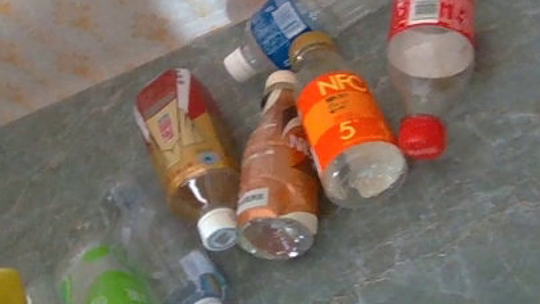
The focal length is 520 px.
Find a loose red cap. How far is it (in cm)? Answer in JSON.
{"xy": [421, 136], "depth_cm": 33.3}
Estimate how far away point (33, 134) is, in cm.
72.0
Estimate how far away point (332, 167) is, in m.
0.339
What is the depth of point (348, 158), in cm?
33.4
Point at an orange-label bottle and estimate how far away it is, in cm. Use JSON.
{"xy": [346, 122], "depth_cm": 35.0}
